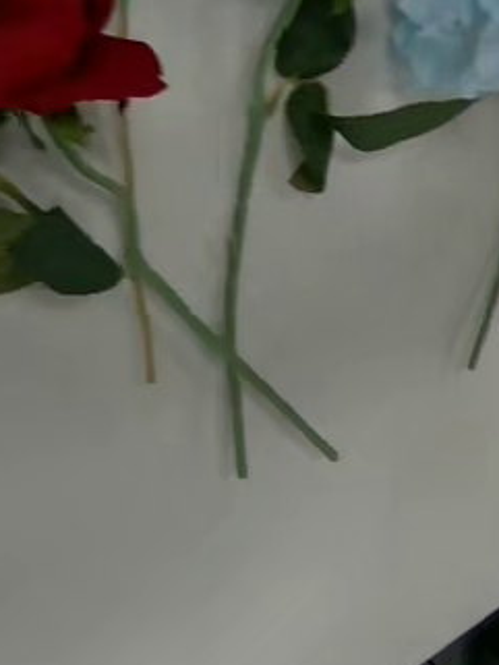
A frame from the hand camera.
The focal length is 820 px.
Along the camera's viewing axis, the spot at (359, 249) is 42 centimeters out.
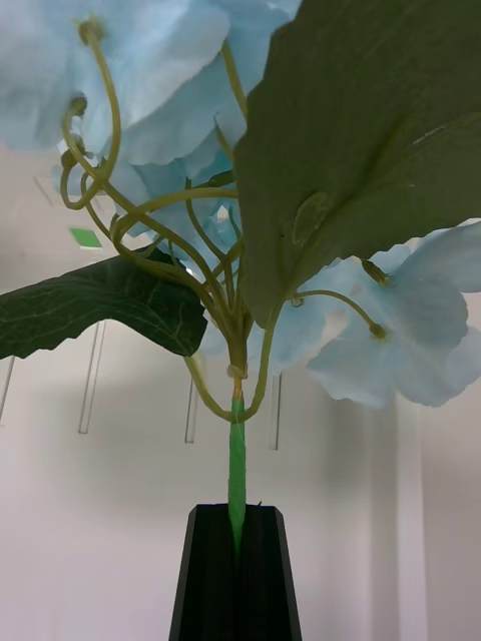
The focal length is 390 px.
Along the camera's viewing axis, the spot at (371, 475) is 22 centimeters out.
